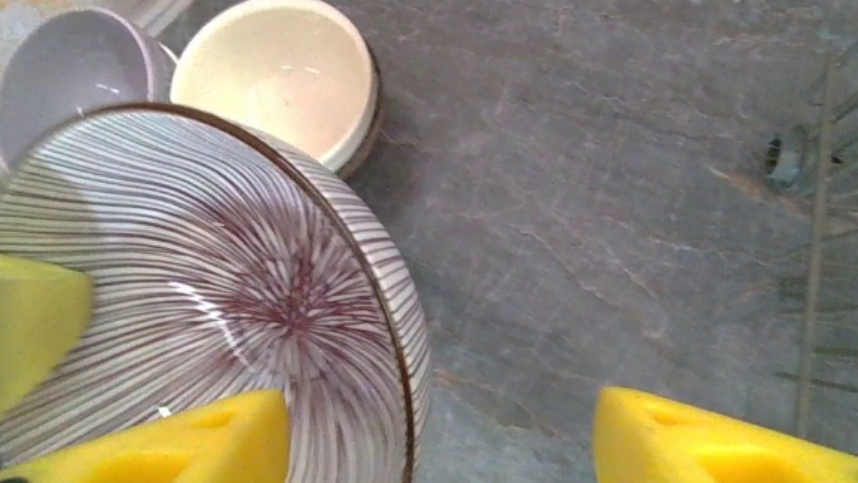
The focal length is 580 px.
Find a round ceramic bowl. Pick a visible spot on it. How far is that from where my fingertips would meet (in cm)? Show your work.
Where the fingertips would meet: at (440, 415), depth: about 9.3 cm
Round ceramic bowl: at (278, 64), depth: about 36.9 cm
Forward = object depth - fingertip depth = 36.9 - 9.3 = 27.6 cm
Right of the fingertips: about -10.2 cm
Down from the fingertips: about -11.9 cm
Straight-line distance = sqrt(forward^2 + right^2 + down^2) = sqrt(27.6^2 + (-10.2)^2 + (-11.9)^2) = 31.7 cm
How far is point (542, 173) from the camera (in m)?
0.359
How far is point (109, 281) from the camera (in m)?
0.151
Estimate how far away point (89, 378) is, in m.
0.149
